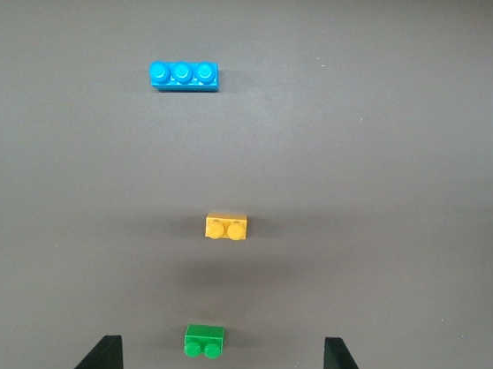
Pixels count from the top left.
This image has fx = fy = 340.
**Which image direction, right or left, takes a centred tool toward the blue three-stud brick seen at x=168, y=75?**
left

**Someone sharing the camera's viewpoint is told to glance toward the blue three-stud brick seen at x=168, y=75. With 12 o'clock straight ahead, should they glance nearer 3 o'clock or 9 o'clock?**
9 o'clock

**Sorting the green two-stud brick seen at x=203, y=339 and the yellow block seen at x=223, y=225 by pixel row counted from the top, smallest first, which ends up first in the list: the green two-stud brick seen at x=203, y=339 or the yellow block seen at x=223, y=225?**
the yellow block

